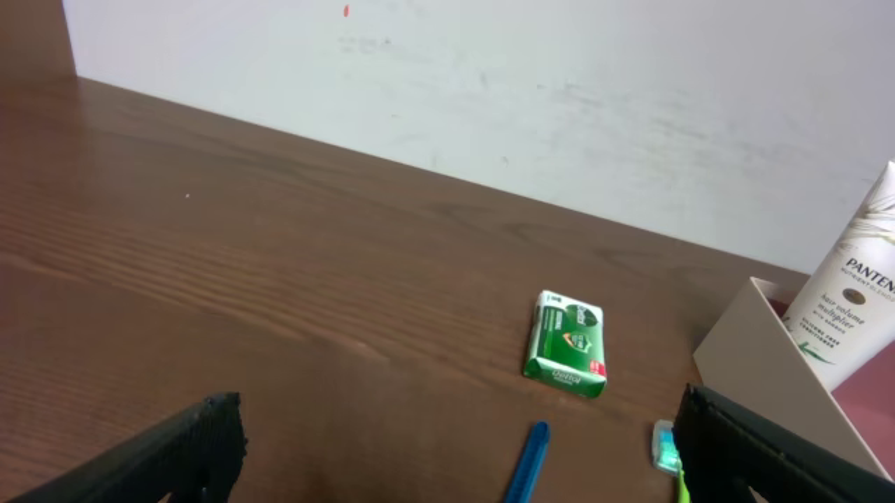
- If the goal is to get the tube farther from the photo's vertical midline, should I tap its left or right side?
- Left.
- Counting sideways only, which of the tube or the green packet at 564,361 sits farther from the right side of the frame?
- The green packet.
